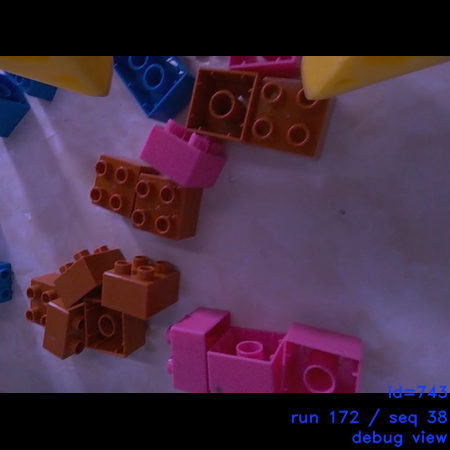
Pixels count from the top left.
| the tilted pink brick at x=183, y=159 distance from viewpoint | 151mm |
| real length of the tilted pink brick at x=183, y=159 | 43mm |
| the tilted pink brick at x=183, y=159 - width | 25mm |
